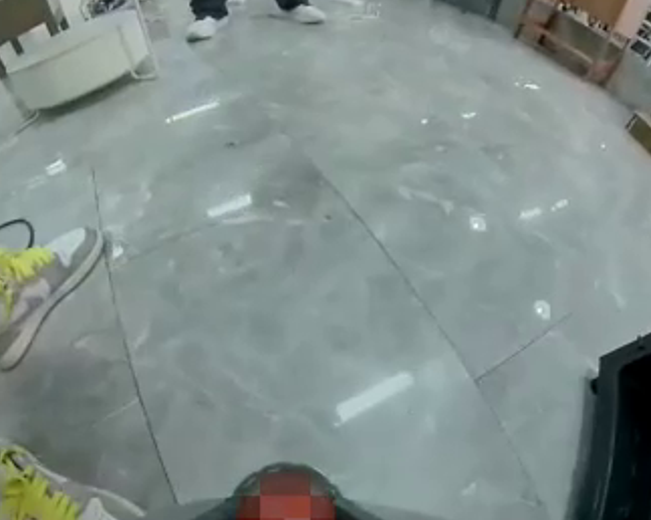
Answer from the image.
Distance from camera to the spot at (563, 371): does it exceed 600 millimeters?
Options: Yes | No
No

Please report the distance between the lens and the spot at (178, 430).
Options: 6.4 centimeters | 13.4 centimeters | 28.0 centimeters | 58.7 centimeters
28.0 centimeters

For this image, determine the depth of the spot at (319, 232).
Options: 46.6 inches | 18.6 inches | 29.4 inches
18.6 inches

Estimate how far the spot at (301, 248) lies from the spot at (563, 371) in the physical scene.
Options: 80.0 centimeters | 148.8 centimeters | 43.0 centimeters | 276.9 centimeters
43.0 centimeters

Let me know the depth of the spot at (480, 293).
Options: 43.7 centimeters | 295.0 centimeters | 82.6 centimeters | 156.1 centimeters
43.7 centimeters

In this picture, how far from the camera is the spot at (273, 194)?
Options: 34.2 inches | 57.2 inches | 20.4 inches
20.4 inches

